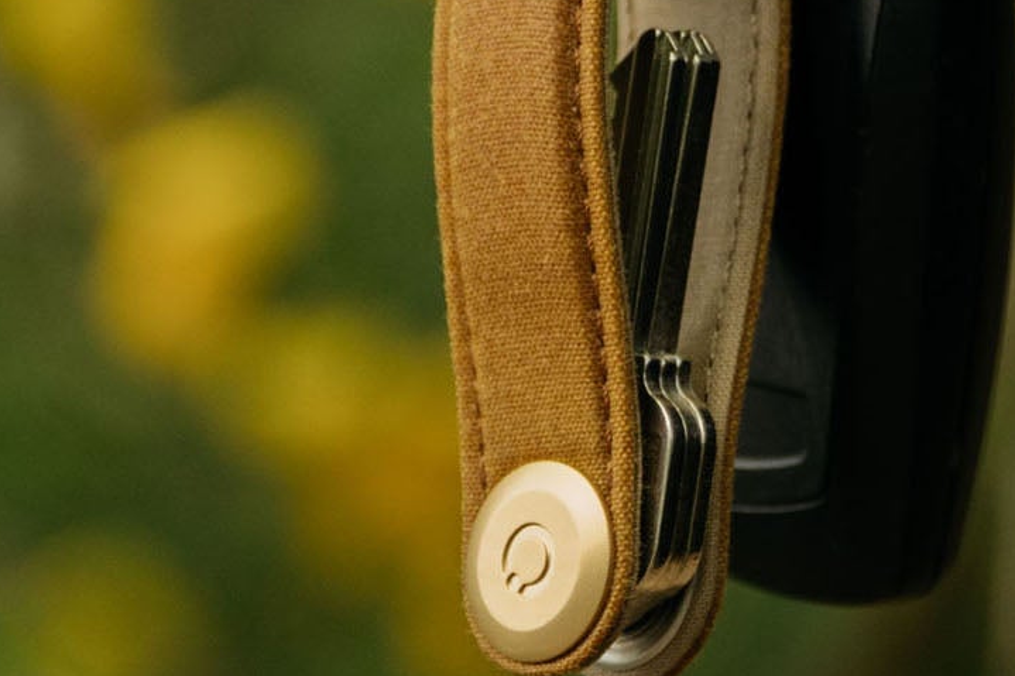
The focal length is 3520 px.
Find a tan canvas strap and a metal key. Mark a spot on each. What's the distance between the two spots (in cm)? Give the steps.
Tan canvas strap: at (554, 191), depth ≈ 28.9 cm
Metal key: at (657, 297), depth ≈ 30.6 cm
Gap across the image ≈ 1.3 cm
Depth gap = 30.6 − 28.9 = 1.7 cm
Straight-line distance = √(gap across the image² + depth gap²) = √(1.3² + 1.7²) = 2.1 cm
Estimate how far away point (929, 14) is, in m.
0.316
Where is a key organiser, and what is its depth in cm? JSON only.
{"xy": [688, 136], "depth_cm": 30.8}
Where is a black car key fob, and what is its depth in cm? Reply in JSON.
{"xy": [881, 177], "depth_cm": 31.9}
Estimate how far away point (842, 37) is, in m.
0.319
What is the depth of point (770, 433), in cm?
33.1
